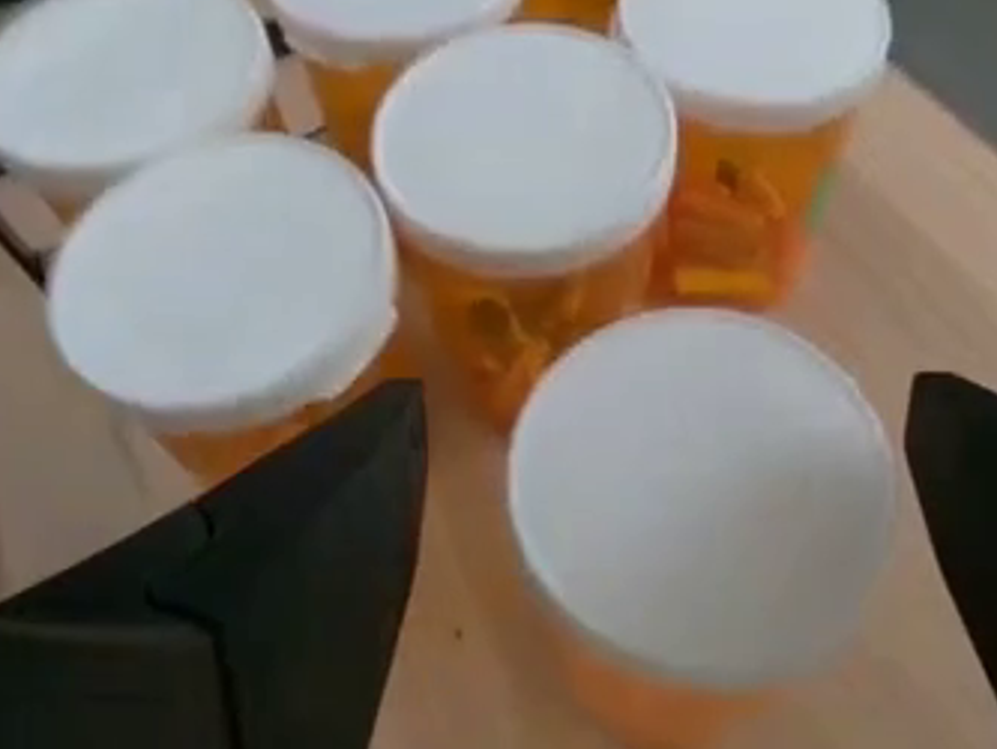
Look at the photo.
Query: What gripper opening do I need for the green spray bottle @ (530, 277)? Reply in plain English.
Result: I can't answer that: there isn't a green spray bottle in the photo.
